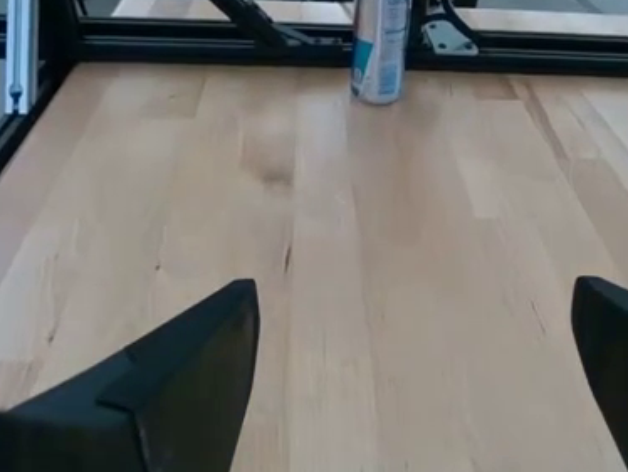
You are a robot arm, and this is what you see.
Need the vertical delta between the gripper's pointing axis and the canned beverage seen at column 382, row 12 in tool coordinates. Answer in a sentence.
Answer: Measured in the wrist cam image, the canned beverage seen at column 382, row 12's vertical distance from the end effector's aim line is 52 millimetres up.
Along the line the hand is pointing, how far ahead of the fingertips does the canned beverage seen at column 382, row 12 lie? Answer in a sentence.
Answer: For the fingertips to be even with the canned beverage seen at column 382, row 12, the arm must advance 428 millimetres.
